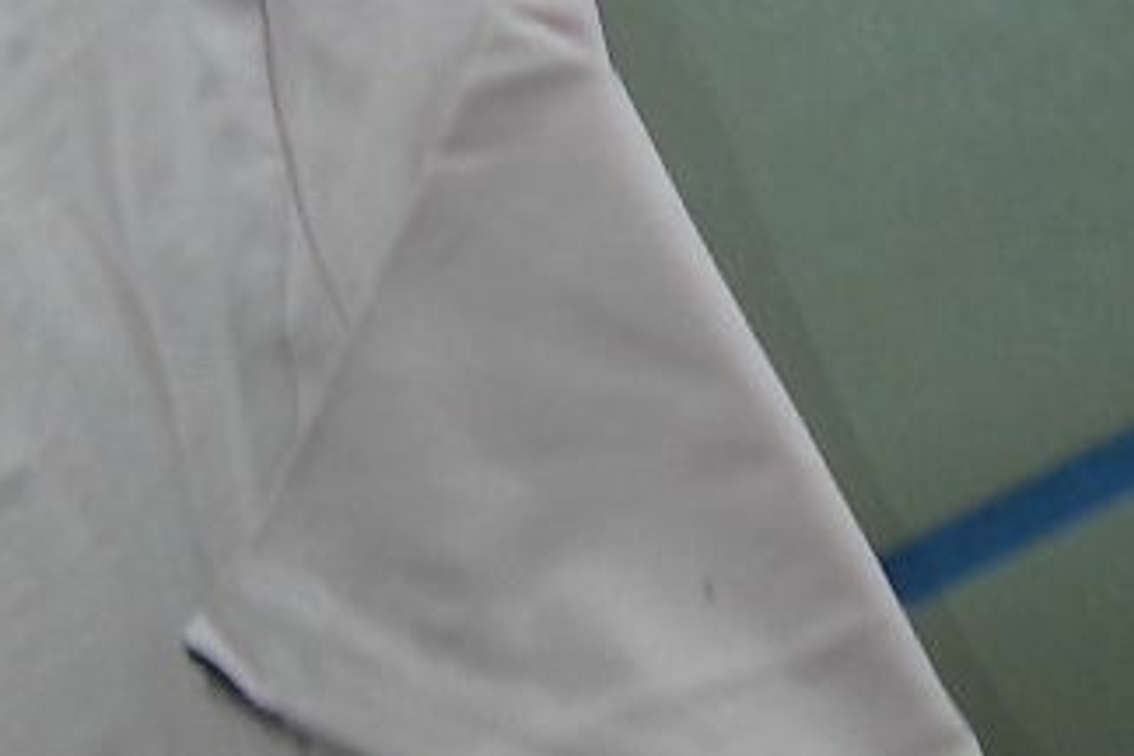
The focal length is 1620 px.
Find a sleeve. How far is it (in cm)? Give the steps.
Position in the image: (558, 572)
Edges: (301, 727), (825, 469)
Apparent span = sqrt((825 - 301)^2 + (727 - 469)^2) = 584 px
Physical span: about 10.1 cm
Distance from the camera = focal length * physical span / apparent span = 1620 * 10.1 / 584 = 28.0 cm
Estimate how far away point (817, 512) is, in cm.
26.9
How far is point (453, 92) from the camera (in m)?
0.310
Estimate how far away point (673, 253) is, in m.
0.291
